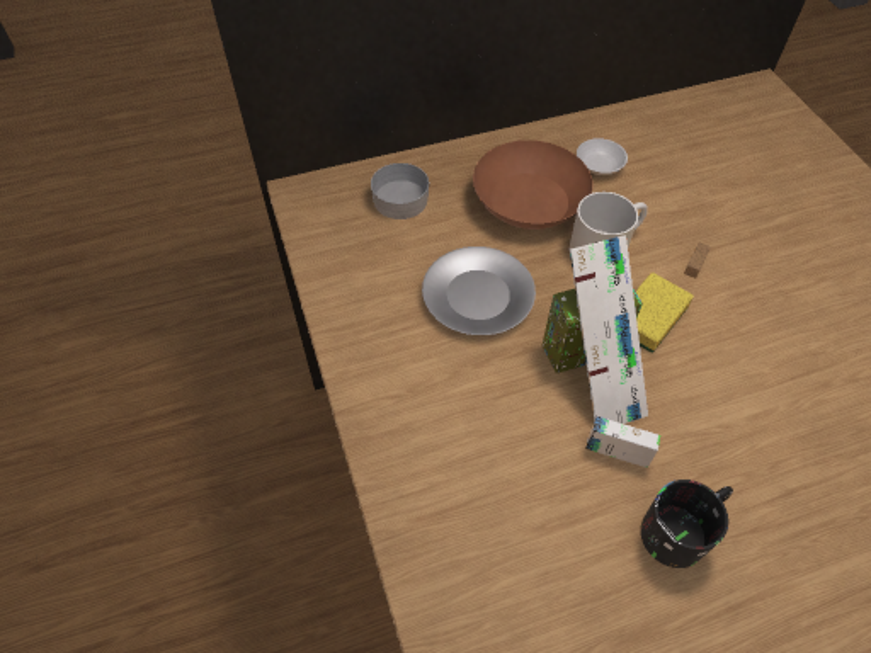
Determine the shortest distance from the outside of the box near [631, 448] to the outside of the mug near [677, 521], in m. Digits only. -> 0.05
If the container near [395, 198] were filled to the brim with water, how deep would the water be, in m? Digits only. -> 0.03
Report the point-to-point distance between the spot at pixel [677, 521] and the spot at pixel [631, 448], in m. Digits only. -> 0.10
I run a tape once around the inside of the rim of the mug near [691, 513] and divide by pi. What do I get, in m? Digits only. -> 0.07
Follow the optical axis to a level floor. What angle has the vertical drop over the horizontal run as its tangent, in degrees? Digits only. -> 55
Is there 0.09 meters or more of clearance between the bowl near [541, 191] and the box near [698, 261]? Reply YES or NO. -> YES
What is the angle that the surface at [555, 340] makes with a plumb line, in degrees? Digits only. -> 0
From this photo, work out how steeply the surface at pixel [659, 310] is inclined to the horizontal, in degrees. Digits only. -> 0
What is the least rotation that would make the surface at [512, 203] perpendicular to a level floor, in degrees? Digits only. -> 90
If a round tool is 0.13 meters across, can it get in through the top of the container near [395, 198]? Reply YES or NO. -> NO
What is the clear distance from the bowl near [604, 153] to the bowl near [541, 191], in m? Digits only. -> 0.03
